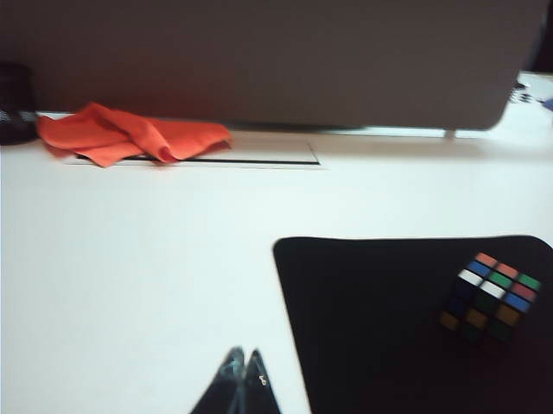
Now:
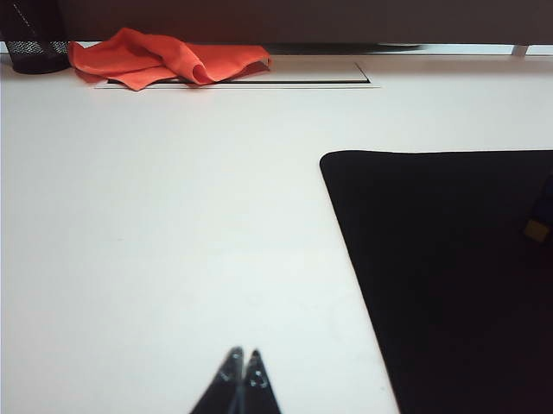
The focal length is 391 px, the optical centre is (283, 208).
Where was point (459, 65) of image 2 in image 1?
[397, 148]
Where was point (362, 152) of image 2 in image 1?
[309, 237]
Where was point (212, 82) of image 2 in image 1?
[177, 160]
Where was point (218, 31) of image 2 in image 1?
[183, 109]
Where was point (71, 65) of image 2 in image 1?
[39, 137]
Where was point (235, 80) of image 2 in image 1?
[198, 158]
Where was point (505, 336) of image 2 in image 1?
out of view
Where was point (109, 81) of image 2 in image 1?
[77, 156]
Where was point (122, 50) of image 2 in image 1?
[90, 122]
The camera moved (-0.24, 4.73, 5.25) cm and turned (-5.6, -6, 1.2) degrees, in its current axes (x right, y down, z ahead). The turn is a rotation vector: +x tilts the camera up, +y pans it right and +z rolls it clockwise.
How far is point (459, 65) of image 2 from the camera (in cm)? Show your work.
Match in image 1: (397, 148)
Lens distortion: small
Corrected for the turn = (397, 148) rotated by (5.6, 6, -1.2) degrees = (444, 102)
Shift in y = 102 - 65 = 37 px
Pixels from centre = 102 - 208 = -106 px
Depth = (focal length * move down - pixels from centre * move ahead) / shift = (391 * 4.73 - (-106) * 5.25) / 37 = (1849.43 - (-556.5)) / 37 = 2405.93 / 37 = 65.0 cm
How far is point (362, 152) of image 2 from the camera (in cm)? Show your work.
Match in image 1: (309, 237)
Lens distortion: small
Corrected for the turn = (309, 237) rotated by (5.6, 6, -1.2) degrees = (351, 198)
Shift in y = 198 - 152 = 46 px
Pixels from centre = 198 - 208 = -10 px
Depth = (focal length * move down - pixels from centre * move ahead) / shift = (391 * 4.73 - (-10) * 5.25) / 46 = (1849.43 - (-52.5)) / 46 = 1901.93 / 46 = 41.3 cm
